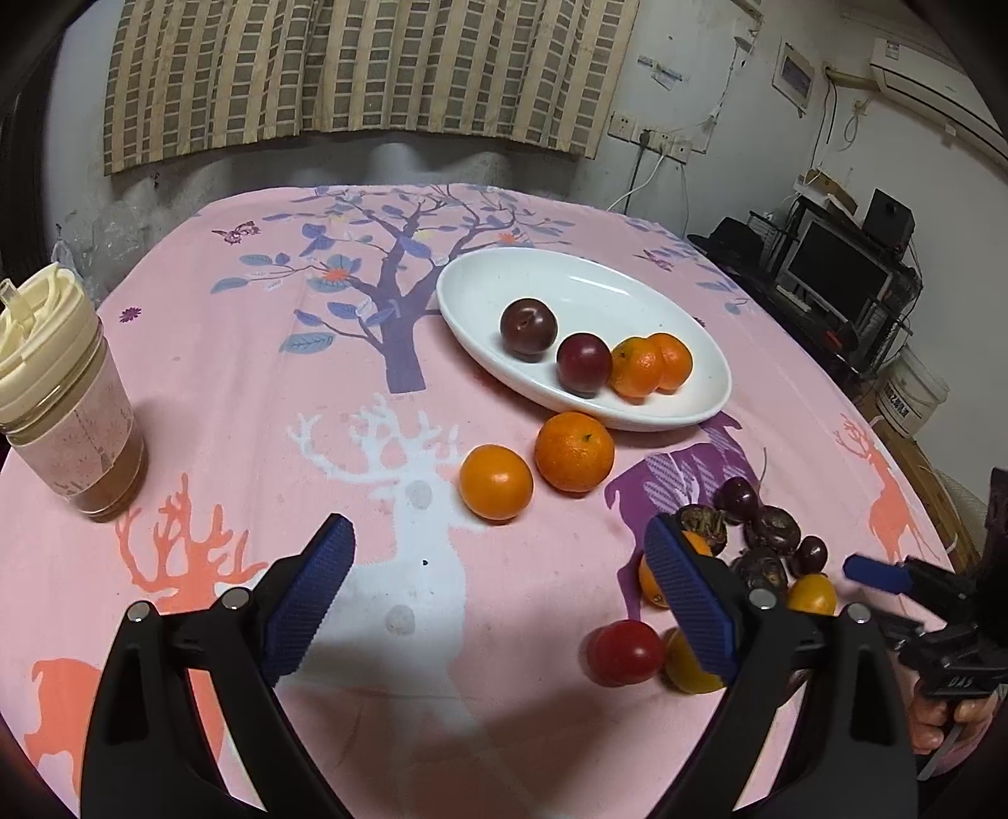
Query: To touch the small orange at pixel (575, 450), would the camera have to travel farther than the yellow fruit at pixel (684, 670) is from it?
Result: Yes.
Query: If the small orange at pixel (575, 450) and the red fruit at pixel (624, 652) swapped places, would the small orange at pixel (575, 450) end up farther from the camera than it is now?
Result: No.
